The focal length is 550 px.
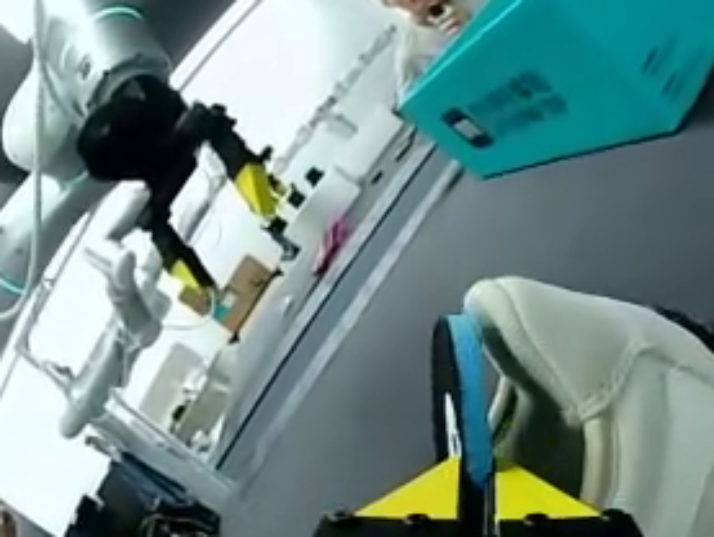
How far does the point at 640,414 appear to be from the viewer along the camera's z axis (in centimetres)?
10.2

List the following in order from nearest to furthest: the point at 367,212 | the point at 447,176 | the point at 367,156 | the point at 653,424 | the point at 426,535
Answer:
the point at 426,535 → the point at 653,424 → the point at 447,176 → the point at 367,212 → the point at 367,156

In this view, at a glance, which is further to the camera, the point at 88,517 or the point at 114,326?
the point at 88,517

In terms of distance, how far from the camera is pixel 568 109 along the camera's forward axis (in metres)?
0.387

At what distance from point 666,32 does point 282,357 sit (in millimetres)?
1049

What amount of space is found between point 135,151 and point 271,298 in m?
2.124

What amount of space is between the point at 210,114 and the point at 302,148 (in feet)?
12.362

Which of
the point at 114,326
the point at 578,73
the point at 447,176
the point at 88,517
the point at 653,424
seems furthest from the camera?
the point at 88,517

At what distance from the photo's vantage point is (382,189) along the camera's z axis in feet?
4.899

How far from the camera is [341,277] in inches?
47.60

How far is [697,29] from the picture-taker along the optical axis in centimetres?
31.0

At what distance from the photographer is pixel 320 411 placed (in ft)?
2.207

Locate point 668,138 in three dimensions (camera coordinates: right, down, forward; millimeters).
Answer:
(210, -91, 319)

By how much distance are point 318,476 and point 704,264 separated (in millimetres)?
436

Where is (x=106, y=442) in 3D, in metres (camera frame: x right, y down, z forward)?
(-0.974, 0.636, 1.824)

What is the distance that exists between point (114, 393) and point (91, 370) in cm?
17.2

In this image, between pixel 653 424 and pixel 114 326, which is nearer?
pixel 653 424

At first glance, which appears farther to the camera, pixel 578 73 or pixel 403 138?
pixel 403 138

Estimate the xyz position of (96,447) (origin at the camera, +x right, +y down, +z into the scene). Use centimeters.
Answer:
(-103.9, 67.0, 184.8)

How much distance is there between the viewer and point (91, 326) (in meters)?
4.569

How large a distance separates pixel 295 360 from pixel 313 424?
1.404 ft

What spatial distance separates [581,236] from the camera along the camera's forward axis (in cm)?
35.5

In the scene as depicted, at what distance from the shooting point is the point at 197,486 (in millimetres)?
1989
